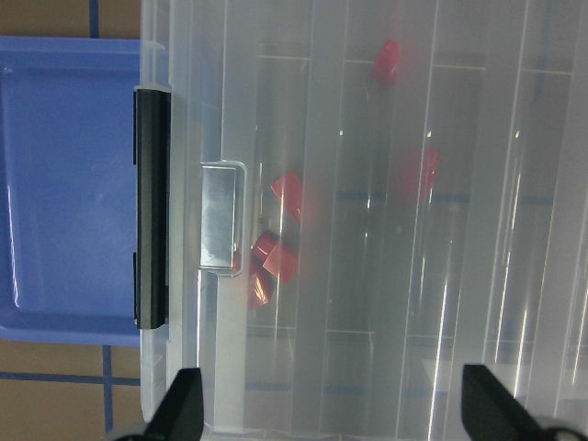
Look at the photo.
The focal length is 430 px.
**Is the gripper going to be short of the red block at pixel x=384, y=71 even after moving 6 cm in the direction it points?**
yes

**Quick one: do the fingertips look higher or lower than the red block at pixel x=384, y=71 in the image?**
lower

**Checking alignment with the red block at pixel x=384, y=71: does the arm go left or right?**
right

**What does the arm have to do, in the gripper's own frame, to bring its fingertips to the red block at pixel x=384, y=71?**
4.5 cm to the right; 14.3 cm up; 14.0 cm forward

